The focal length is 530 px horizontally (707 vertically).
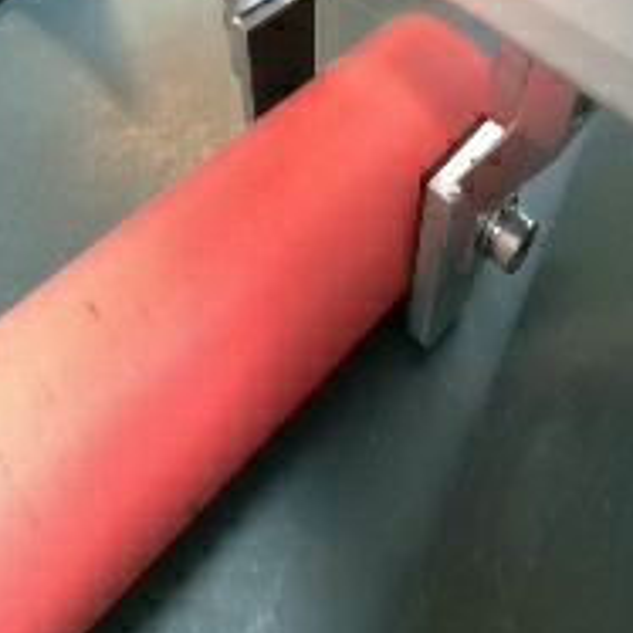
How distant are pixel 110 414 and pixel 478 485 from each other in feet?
0.249

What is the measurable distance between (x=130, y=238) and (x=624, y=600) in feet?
0.350

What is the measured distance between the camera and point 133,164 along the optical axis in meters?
0.168

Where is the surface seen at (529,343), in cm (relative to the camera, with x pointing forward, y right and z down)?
(12.5, 5.1, 0.5)

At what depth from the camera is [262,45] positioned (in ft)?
0.482

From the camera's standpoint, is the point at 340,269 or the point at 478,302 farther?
the point at 478,302

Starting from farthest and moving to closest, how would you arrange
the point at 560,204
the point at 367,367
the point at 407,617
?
the point at 560,204, the point at 367,367, the point at 407,617

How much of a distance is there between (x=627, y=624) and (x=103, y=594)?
3.72 inches

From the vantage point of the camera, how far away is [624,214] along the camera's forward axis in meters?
0.128

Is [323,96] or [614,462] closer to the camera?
[614,462]

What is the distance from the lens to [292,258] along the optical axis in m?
0.119

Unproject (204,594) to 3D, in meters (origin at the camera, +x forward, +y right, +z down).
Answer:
(0.113, -0.024, 0.045)

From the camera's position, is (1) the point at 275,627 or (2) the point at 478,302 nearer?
(1) the point at 275,627

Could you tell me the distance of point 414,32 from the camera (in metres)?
0.154

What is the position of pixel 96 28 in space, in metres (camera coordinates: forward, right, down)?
(0.197, -0.081, -0.080)

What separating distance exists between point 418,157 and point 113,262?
76 mm

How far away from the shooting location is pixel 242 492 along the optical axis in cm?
12.3

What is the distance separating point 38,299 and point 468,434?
0.331 feet

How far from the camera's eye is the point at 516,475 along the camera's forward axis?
0.105 meters

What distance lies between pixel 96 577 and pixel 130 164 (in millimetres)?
99

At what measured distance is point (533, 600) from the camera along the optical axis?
87mm

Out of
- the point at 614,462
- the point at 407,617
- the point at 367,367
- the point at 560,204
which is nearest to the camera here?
the point at 614,462

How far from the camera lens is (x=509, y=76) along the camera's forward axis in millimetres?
111
